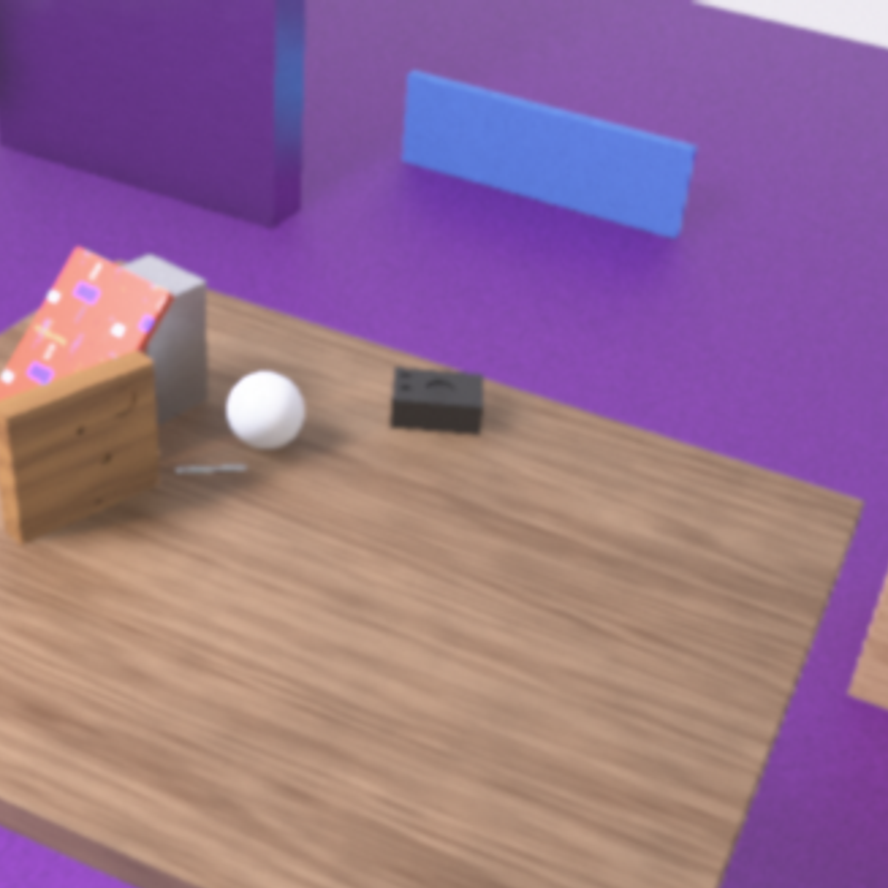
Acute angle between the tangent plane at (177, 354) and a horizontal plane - 90 degrees
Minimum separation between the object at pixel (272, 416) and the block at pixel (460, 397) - 7.1 cm
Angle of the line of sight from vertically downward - 56 degrees
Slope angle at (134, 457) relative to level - 90 degrees
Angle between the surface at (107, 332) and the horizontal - 45 degrees
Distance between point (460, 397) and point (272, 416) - 15.6 cm
